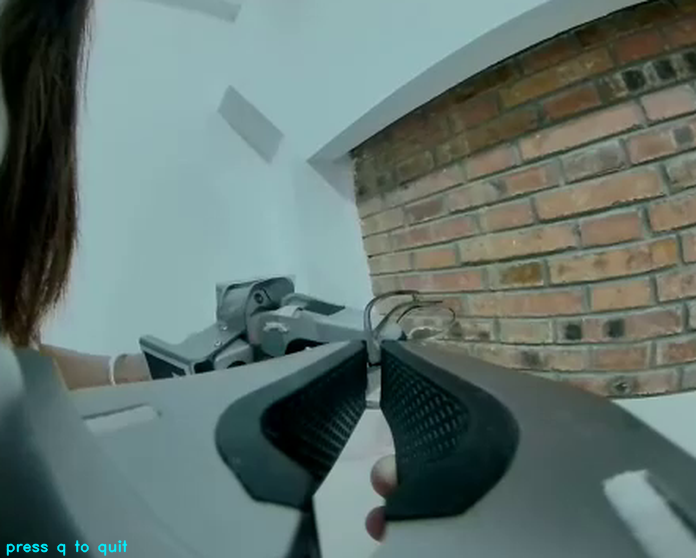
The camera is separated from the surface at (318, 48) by 46.7 centimetres.
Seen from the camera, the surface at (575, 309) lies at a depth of 31.7 centimetres.
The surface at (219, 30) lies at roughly 50.3 centimetres from the camera.
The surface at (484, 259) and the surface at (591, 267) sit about 20.5 centimetres from each other.
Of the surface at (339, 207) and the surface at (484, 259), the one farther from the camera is the surface at (339, 207).
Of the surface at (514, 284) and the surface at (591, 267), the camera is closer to the surface at (591, 267).
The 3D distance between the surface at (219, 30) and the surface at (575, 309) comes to 127.0 centimetres.
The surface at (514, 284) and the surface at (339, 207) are 51.0 centimetres apart.
